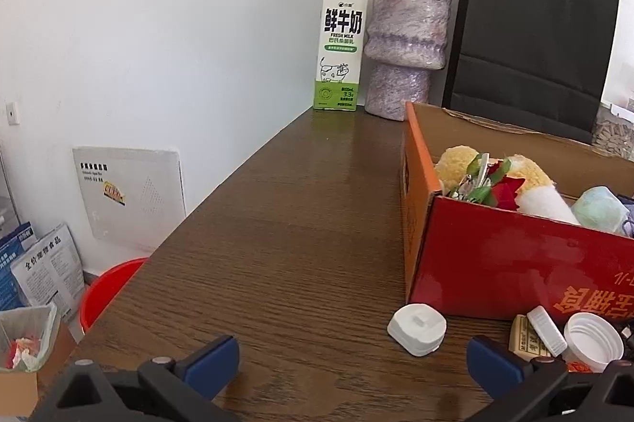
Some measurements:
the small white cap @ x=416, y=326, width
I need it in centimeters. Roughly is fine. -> 3 cm.
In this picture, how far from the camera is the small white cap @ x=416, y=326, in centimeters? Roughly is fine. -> 17 cm.
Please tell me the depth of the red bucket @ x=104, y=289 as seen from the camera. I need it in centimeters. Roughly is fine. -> 81 cm.
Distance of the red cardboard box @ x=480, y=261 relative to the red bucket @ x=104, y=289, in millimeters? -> 984 mm.
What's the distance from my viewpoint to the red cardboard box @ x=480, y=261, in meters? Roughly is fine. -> 0.17 m.
